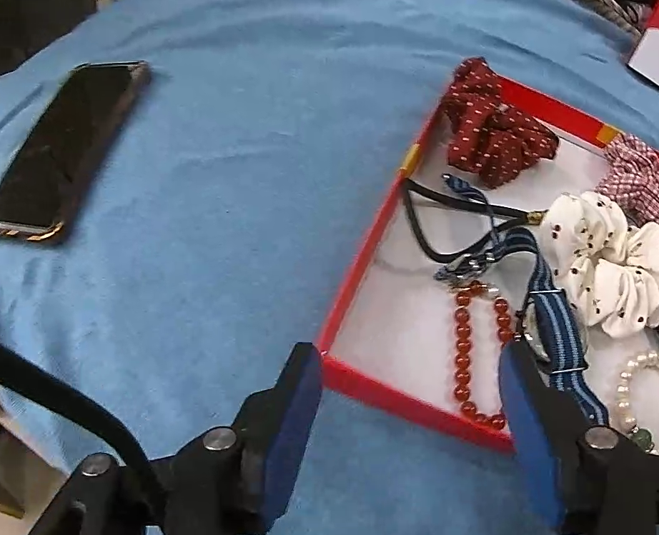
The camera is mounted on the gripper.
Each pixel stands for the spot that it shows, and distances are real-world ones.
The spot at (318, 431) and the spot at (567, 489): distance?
5.2in
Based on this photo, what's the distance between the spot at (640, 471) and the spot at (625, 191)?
9.7in
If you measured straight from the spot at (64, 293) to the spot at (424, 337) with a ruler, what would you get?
7.5in
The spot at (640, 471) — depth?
2.3in
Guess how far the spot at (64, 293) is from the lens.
8.2in
